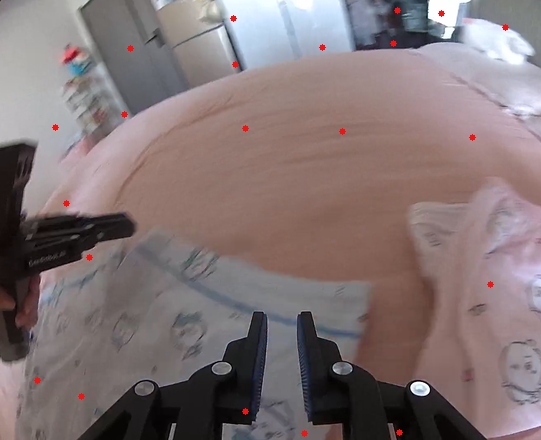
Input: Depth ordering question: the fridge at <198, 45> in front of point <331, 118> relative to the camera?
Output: no
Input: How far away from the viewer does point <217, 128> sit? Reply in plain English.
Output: In this image, the depth of point <217, 128> is roughly 49.9 cm.
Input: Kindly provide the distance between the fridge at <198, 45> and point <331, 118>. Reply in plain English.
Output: The 3D distance between the fridge at <198, 45> and point <331, 118> comes to 172.4 cm.
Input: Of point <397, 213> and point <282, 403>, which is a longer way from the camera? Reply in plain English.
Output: Between point <397, 213> and point <282, 403>, the object deeper in the scene is point <397, 213>.
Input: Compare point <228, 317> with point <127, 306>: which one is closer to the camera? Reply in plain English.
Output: The nearer to the camera, of point <228, 317> and point <127, 306>, is point <228, 317>.
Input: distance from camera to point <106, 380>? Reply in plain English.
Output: The distance between the camera and point <106, 380> comes out to 16.2 cm.
